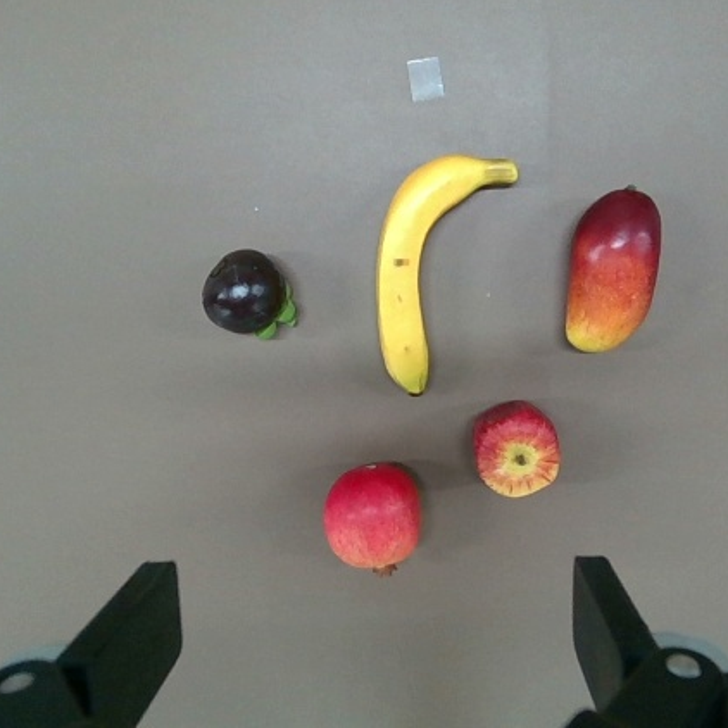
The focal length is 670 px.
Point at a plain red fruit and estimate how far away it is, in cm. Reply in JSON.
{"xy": [373, 504], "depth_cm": 49.0}
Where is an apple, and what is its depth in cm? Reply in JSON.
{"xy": [514, 439], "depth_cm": 48.3}
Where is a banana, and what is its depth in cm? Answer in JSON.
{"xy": [445, 180], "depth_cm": 47.9}
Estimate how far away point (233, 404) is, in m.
0.546
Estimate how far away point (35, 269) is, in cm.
53.0
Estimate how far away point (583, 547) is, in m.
0.560
